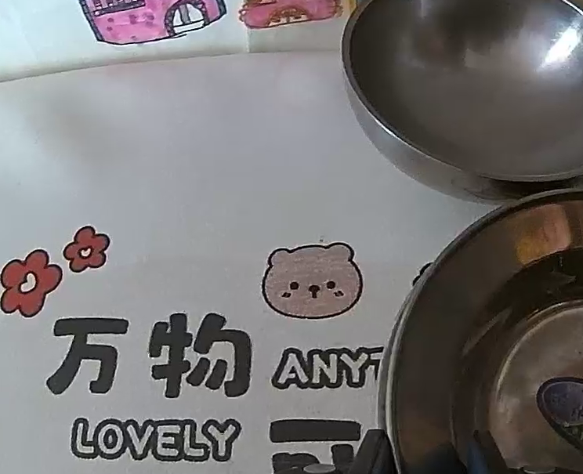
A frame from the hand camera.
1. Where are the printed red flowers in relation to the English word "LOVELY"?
The red flowers are above and to the left of the word "LOVELY".
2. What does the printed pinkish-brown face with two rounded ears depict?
A cartoon bear
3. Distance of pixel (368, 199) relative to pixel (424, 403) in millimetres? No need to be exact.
Roughly 116 mm
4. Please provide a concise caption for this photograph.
Two shiny metal vessels rest on a white surface printed with cartoon pictures and lettering.
